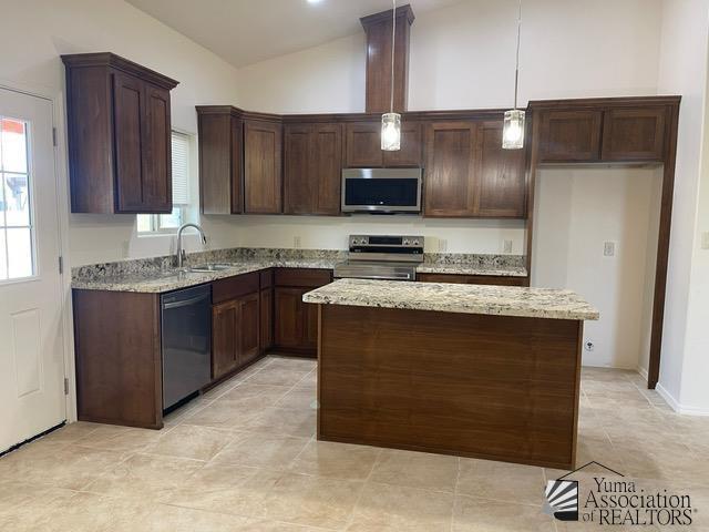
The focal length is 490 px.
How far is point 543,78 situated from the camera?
15.4 ft

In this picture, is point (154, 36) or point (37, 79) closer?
point (37, 79)

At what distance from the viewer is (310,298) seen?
2789mm

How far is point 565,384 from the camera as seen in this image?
2.65 meters

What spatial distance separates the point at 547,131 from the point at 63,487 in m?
4.28

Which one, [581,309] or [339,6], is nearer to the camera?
[581,309]

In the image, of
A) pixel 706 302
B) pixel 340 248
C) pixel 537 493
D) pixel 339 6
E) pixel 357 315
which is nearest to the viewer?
pixel 537 493

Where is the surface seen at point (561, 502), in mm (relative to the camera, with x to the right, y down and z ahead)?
(1016, 1163, 2408)

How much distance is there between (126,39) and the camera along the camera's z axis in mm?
3650

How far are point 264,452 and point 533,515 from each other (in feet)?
4.89

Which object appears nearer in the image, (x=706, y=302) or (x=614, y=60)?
(x=706, y=302)

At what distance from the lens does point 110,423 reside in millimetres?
3254

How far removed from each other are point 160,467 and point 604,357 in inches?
159

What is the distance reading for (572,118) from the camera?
165 inches

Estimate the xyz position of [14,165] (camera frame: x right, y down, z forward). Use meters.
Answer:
(-1.97, -0.58, 2.85)

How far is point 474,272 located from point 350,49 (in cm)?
267

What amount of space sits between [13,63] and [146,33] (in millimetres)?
1297

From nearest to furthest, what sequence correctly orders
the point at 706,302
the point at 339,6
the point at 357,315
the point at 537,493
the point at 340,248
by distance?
the point at 537,493
the point at 357,315
the point at 706,302
the point at 339,6
the point at 340,248

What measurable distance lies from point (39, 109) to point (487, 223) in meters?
3.83

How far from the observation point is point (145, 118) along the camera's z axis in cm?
342

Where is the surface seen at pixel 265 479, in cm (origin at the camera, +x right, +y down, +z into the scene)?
(-47, 113, 258)

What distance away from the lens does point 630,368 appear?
4.66 m

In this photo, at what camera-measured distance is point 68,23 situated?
315 cm
